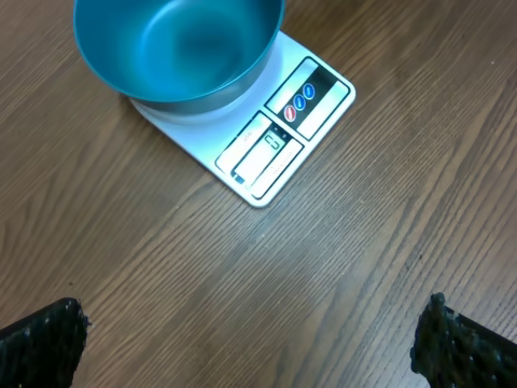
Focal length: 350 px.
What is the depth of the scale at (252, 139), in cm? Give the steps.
Real span ≈ 15.1 cm
Edges: (195, 159), (294, 41)
Span in pixels = √((294 − 195)² + (159 − 41)²) = 154 px
Depth = focal length × real span / span in pixels = 350 × 15.1 / 154 = 34.3 cm
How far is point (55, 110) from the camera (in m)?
0.373
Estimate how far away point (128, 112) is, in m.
0.365
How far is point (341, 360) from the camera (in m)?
0.302
